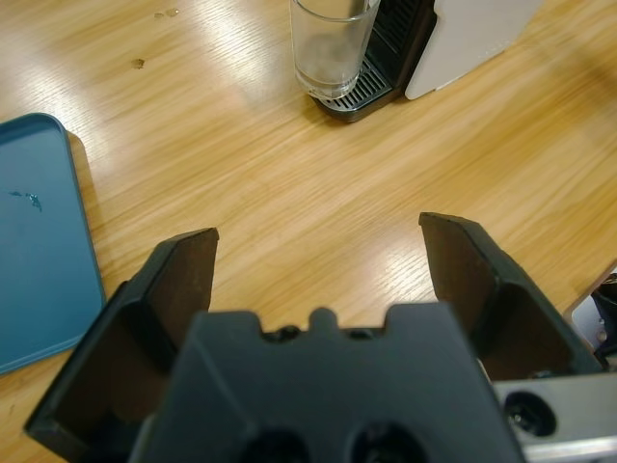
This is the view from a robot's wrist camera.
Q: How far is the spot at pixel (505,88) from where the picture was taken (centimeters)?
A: The spot at pixel (505,88) sits about 34.2 centimeters away.
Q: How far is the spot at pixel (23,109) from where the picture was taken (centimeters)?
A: The spot at pixel (23,109) sits about 29.0 centimeters away.
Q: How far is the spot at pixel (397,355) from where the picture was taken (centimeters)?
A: The spot at pixel (397,355) sits about 4.9 centimeters away.
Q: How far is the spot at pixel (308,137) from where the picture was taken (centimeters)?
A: The spot at pixel (308,137) sits about 30.6 centimeters away.
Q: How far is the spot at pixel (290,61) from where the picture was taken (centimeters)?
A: The spot at pixel (290,61) sits about 32.8 centimeters away.
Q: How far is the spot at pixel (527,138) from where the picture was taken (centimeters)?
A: The spot at pixel (527,138) sits about 32.7 centimeters away.
